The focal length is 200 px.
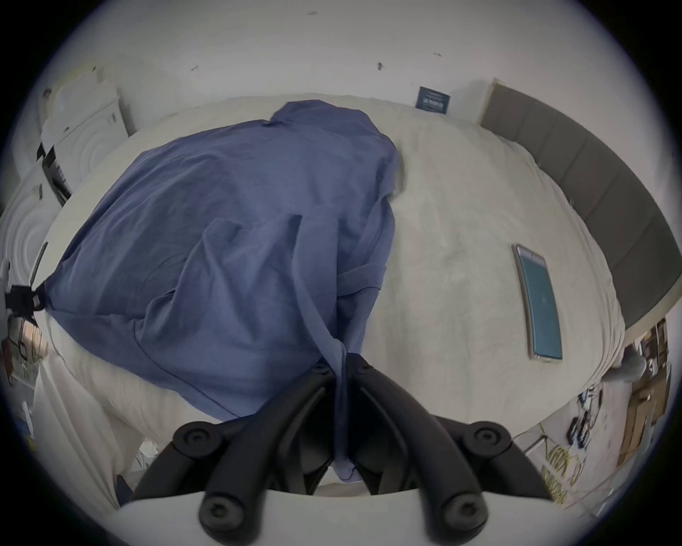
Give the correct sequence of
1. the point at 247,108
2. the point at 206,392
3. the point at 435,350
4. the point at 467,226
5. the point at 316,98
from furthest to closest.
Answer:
the point at 316,98 → the point at 247,108 → the point at 467,226 → the point at 435,350 → the point at 206,392

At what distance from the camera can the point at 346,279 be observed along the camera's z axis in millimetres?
158

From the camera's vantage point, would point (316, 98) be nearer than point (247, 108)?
No

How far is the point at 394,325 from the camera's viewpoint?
0.148m

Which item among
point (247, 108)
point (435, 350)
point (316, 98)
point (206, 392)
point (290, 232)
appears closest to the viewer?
point (206, 392)

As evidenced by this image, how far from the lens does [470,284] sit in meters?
0.176

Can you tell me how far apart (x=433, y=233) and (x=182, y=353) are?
0.262 meters

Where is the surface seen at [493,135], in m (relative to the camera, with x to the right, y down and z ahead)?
(0.639, -0.578, 0.551)

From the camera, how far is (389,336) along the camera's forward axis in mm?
143

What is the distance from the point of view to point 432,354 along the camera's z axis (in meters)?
0.139

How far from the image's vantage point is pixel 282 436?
46 mm

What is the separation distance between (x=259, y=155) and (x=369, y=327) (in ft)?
0.940

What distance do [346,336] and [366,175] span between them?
0.200m

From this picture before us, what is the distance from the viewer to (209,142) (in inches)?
11.29

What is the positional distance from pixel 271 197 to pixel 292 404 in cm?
20.6

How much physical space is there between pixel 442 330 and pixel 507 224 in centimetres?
23.4

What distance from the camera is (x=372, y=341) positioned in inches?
5.52

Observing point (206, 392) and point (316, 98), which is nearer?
point (206, 392)

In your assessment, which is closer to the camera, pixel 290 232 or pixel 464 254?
pixel 290 232

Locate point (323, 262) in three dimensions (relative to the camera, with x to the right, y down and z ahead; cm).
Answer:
(-1.4, -0.8, 15.6)

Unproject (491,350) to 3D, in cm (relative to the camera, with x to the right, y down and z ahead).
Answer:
(13.9, 7.1, 14.4)

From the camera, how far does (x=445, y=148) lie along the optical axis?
349 mm

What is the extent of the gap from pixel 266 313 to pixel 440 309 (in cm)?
14.2
